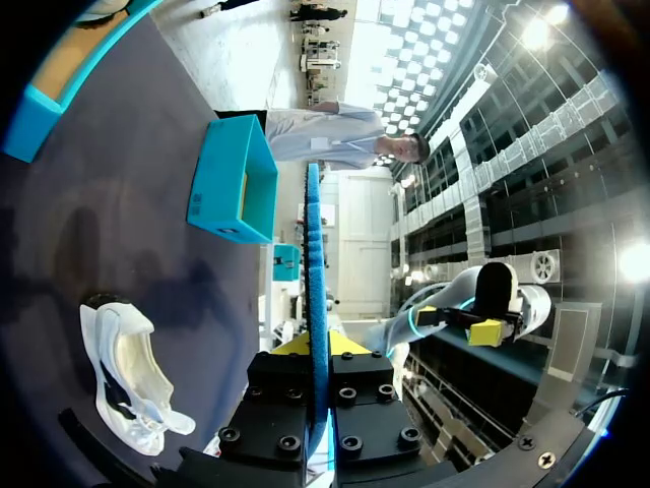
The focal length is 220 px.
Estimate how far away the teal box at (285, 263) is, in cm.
171.8
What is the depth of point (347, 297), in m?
7.350
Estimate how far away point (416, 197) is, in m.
6.671
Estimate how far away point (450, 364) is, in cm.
442.8
